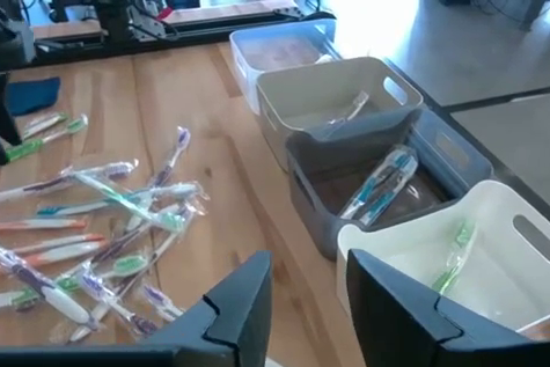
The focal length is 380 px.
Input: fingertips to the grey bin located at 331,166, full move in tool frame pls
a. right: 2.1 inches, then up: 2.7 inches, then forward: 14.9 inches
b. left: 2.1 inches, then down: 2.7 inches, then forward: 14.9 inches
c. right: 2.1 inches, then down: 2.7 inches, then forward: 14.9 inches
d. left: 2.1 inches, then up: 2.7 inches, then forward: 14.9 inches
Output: c.
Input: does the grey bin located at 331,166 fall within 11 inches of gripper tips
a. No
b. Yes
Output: a.
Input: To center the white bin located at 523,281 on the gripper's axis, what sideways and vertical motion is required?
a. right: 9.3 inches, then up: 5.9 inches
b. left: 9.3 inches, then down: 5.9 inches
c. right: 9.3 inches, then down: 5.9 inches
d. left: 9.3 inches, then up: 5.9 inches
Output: c.
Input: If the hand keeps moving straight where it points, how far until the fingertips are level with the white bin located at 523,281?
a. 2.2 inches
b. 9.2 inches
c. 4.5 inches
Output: b.
